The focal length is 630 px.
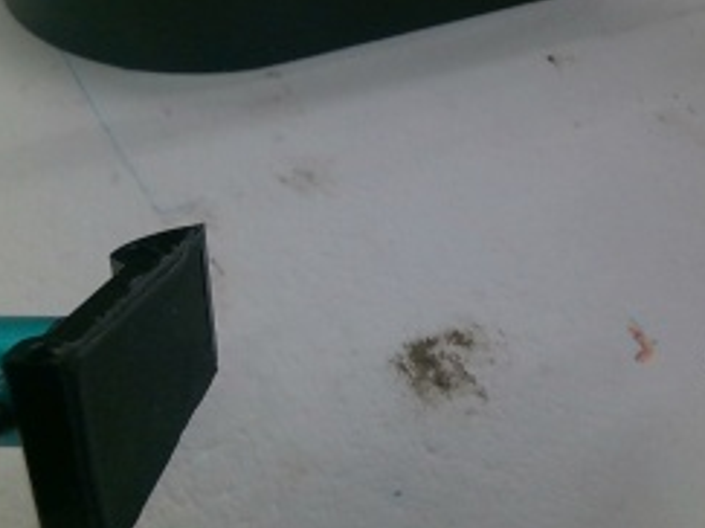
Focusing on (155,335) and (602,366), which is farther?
(602,366)

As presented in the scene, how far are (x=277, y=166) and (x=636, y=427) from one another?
125 millimetres

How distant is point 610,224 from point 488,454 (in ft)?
0.29

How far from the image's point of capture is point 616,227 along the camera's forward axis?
192mm

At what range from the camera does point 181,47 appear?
21.5 centimetres

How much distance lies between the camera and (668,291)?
0.579 feet

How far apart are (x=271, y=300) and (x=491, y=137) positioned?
10.1cm

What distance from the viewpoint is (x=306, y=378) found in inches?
5.98

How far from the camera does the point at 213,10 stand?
206 millimetres

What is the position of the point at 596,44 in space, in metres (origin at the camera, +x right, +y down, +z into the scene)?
(0.107, -0.096, 0.263)

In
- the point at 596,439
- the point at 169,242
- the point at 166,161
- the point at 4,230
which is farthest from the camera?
the point at 166,161

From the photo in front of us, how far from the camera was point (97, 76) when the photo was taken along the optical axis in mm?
219

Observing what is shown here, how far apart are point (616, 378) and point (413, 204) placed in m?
0.08

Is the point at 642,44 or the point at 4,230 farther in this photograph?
the point at 642,44

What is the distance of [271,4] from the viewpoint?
0.696 feet

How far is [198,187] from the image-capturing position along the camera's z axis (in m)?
0.19

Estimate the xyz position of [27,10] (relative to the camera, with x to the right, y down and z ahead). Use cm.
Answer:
(-11.3, -8.9, 22.2)

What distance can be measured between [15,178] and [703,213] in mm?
213

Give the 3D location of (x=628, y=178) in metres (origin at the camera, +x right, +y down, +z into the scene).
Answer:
(0.095, -0.029, 0.208)

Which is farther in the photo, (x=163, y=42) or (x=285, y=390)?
(x=163, y=42)

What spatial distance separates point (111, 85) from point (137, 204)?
59 millimetres

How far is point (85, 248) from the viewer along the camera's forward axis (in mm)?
172

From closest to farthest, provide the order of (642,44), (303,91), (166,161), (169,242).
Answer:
1. (169,242)
2. (166,161)
3. (303,91)
4. (642,44)
